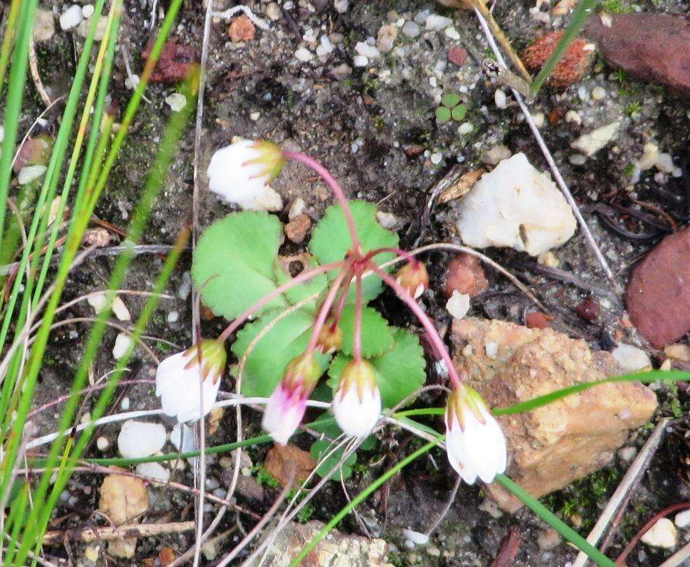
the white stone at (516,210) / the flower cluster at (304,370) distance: 3.8 cm
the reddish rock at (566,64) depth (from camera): 14.3 cm
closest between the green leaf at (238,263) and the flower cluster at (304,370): the flower cluster
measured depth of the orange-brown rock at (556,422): 13.2 cm
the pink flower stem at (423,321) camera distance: 12.5 cm
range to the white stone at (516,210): 14.3 cm
